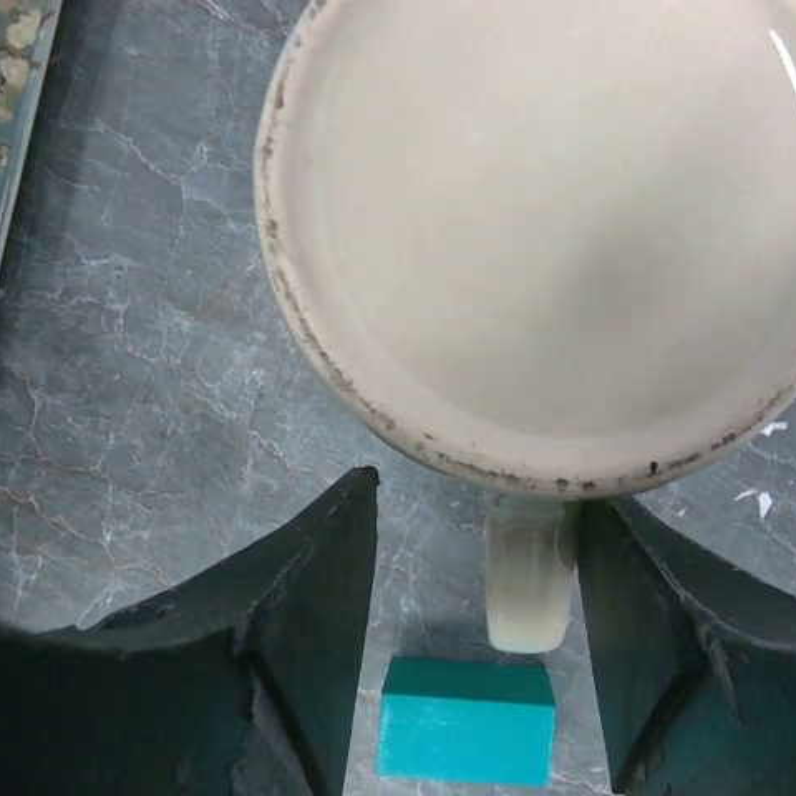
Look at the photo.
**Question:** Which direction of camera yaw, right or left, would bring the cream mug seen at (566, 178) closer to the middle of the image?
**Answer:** right

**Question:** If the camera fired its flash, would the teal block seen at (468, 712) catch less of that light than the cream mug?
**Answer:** yes

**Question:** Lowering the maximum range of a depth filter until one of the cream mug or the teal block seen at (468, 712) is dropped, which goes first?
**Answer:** the teal block

